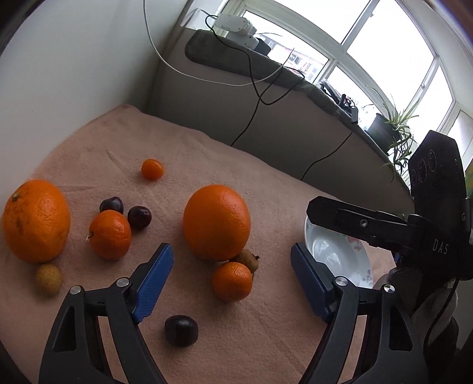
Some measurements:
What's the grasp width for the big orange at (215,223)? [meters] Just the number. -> 0.061
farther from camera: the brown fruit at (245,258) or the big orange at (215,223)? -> brown fruit
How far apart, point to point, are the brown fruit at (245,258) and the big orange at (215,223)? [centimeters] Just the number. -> 5.2
